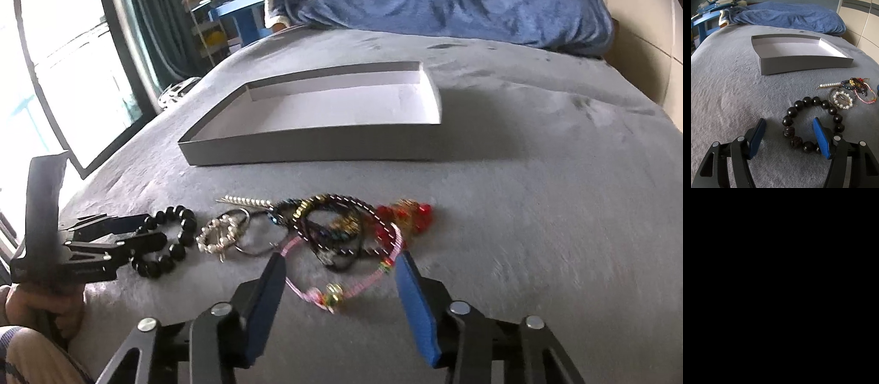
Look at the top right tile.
Input: Say the depth of the blue duvet seen at <789, 16>. [meters] Format: JSON
Output: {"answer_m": 0.702}
Input: How far away does the pearl hairpin seen at <829, 85> sit from the point where this was shot in meters? Format: JSON
Output: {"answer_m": 0.169}
Input: Based on this photo, what's the distance between the pearl hairpin seen at <829, 85> and the point at <772, 26> in meters? Format: JSON
Output: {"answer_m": 0.873}
Input: Estimate the camera's range to the point at <772, 26>. [meters] Format: JSON
Output: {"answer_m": 0.733}
Input: What distance is there between the point at <817, 19> and the blue duvet seen at <789, 16> in meters? Format: JSON
Output: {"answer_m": 0.298}
Input: i need the depth for the point at <747, 55>
[meters] Format: JSON
Output: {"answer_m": 0.226}
Input: The point at <715, 139> nearer to the lens than the point at <727, 42>? Format: JSON
Output: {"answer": true}
Input: the point at <830, 118> further than 0.3 meters from cam
Format: JSON
Output: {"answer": false}
